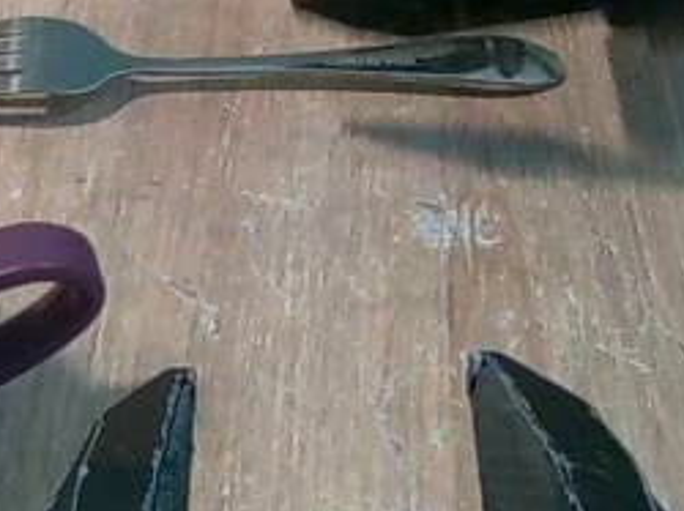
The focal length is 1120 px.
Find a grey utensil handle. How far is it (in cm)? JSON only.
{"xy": [482, 64], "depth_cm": 29.4}
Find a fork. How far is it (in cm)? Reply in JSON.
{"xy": [45, 64], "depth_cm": 28.5}
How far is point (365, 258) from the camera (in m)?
0.256
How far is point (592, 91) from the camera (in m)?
0.290
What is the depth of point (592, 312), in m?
0.249
